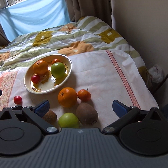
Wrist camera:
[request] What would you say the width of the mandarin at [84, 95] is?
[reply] about 0.040 m
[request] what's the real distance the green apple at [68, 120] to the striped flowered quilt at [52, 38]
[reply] about 0.872 m
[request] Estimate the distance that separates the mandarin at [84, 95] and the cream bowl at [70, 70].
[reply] about 0.109 m
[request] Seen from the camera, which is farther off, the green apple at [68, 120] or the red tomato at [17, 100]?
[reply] the red tomato
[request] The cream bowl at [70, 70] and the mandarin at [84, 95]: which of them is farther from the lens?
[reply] the cream bowl
